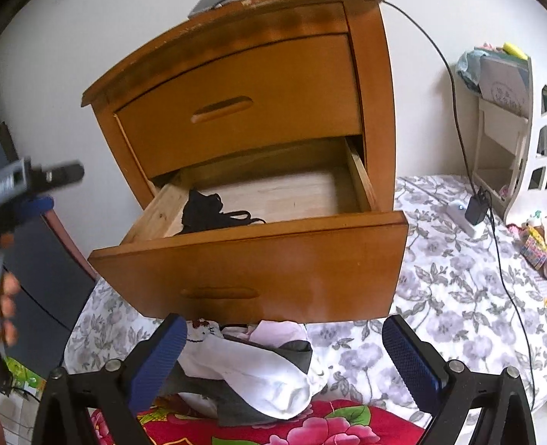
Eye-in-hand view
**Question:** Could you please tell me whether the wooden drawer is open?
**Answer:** Yes, it is open.

**Question:** Measure how far the red flowered cloth located at x=297, y=444 and the point at x=153, y=367 are from each other.
**Answer:** That's roughly 16.2 centimeters.

**Question:** Let me know the depth of the red flowered cloth located at x=297, y=444.
**Answer:** 13.4 centimeters or so.

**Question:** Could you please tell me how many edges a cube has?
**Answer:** A cube has twelve edges.

**Question:** Straight-line distance, the point at x=291, y=273 to the floral grey sheet located at x=458, y=283?
**Answer:** ~37.9 centimeters

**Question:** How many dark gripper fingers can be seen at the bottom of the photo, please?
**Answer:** There are two dark gripper fingers.

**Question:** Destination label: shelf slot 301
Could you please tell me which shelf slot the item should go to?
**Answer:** Shelf slot 301.

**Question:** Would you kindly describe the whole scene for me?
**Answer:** A brown wooden piece of furniture with a pulled-out drawer stands on a surface covered in a grey and white patterned sheet. A black item lies inside, and some crumpled fabric and a bright red flowered cloth are in front. Dark gripper fingers show at the bottom edge, and a white shelf with things on it stands at the right.

